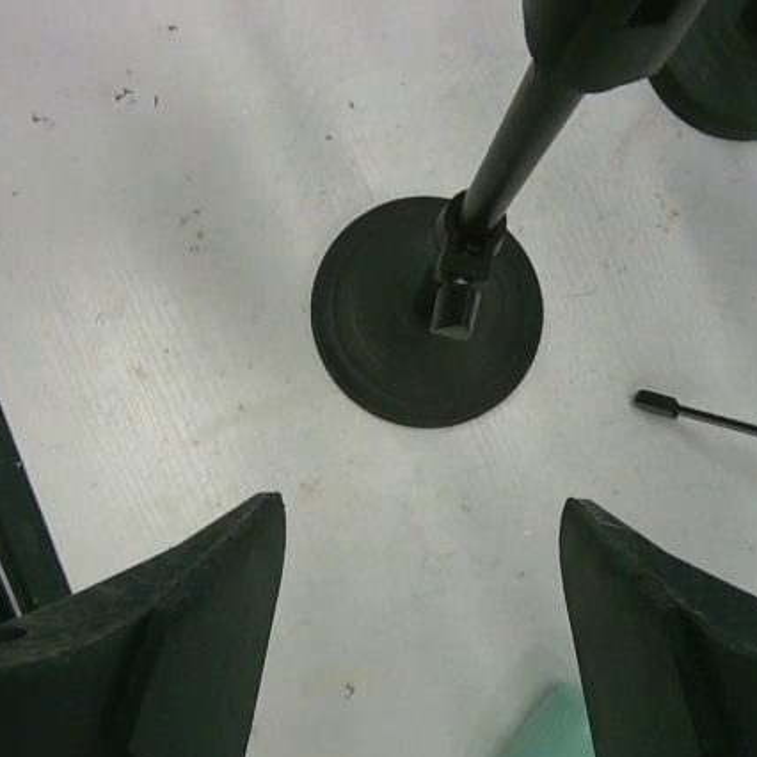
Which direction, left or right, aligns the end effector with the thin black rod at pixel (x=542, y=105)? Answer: right
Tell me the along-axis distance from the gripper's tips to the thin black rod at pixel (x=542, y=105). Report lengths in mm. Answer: 55
